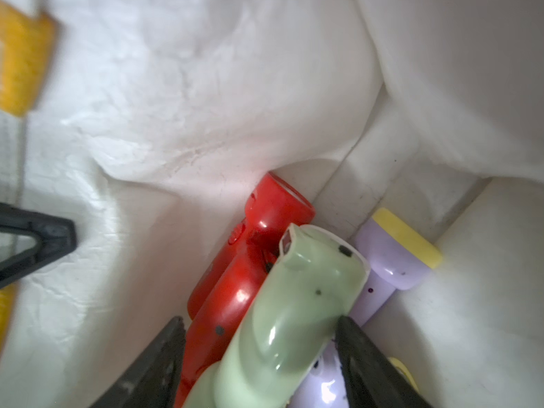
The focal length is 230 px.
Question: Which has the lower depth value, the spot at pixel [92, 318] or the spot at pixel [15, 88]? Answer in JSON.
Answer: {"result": "spot at pixel [15, 88]"}

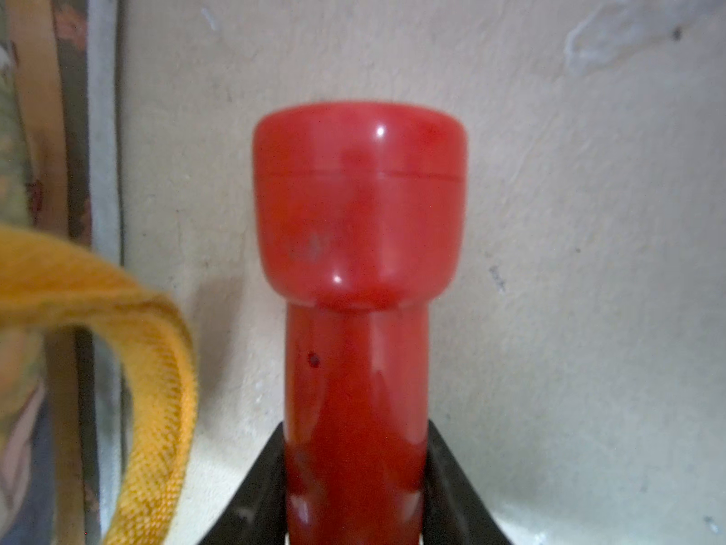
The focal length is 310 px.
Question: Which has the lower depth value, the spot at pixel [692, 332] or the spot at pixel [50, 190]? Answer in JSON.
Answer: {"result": "spot at pixel [692, 332]"}

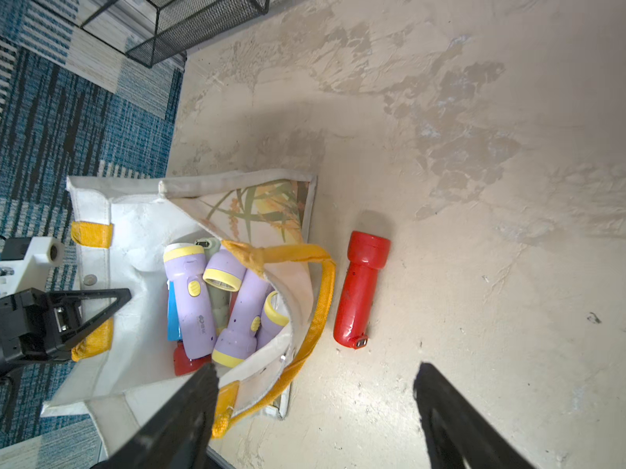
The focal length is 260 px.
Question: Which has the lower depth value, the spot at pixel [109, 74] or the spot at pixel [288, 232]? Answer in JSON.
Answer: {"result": "spot at pixel [288, 232]"}

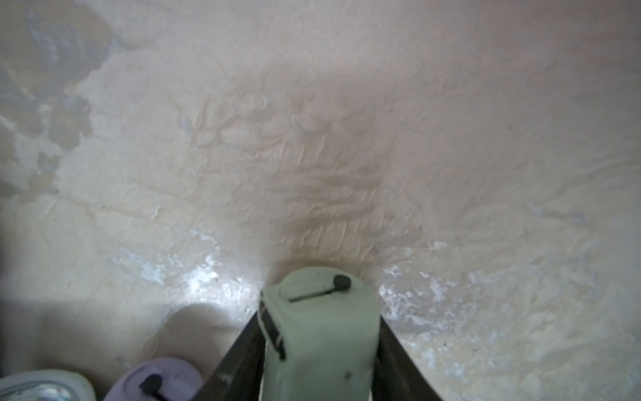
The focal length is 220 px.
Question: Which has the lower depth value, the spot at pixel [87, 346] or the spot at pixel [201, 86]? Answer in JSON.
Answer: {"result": "spot at pixel [201, 86]"}

